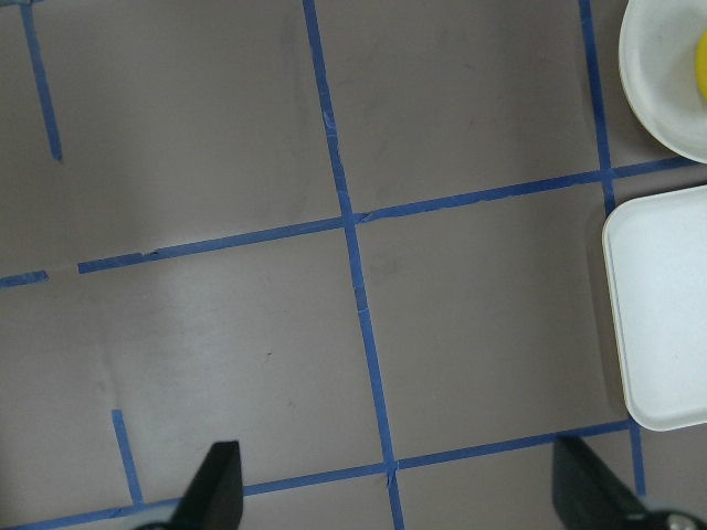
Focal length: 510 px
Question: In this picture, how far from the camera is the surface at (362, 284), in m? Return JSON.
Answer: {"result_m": 0.475}

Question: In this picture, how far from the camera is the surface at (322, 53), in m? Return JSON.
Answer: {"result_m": 0.445}

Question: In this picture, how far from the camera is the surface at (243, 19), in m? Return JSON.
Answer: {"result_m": 0.440}

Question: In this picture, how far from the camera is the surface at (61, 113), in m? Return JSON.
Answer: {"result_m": 0.449}

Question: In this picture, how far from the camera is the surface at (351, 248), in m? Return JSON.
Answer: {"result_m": 0.470}

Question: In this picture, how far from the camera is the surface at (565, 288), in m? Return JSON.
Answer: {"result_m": 0.478}

